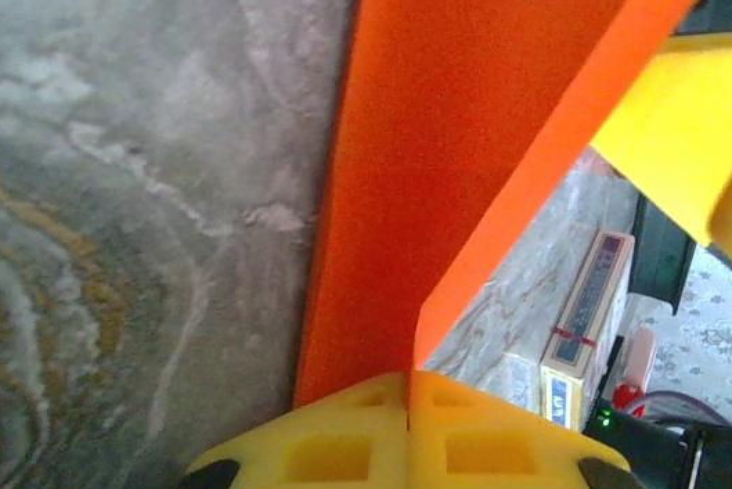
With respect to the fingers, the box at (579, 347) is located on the right.
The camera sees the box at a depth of 237 millimeters.
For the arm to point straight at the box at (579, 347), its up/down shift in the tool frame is 89 millimeters down.
